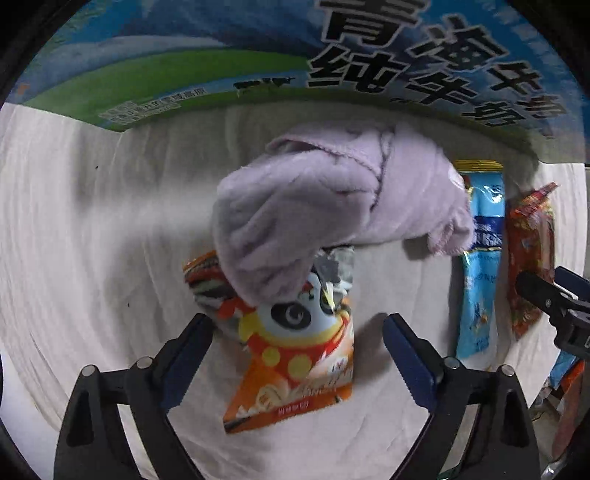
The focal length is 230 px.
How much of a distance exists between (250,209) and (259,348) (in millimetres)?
58

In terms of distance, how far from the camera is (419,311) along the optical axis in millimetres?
95

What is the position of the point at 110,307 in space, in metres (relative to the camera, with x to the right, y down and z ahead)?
(-0.107, 0.034, 0.094)

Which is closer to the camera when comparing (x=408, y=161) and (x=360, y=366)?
(x=408, y=161)

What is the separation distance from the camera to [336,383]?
0.304ft

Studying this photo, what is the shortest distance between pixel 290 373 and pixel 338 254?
5.6 cm

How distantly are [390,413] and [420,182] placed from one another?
0.13 meters

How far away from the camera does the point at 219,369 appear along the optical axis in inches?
3.72

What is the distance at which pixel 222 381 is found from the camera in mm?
95

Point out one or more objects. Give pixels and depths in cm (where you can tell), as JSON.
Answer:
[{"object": "orange panda snack packet", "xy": [295, 362], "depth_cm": 8.9}, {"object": "white sheet", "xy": [92, 222]}, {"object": "crumpled lilac cloth", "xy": [332, 207]}, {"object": "printed milk carton", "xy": [184, 67]}]

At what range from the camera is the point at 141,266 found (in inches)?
3.68

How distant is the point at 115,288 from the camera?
9.4 centimetres

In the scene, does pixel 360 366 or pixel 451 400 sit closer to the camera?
pixel 451 400

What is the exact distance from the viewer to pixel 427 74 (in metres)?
0.05

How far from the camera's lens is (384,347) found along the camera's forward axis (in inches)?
3.82

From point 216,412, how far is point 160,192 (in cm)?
12.0

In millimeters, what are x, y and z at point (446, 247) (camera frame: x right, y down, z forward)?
(68, 0, 87)

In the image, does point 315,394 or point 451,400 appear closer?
point 451,400
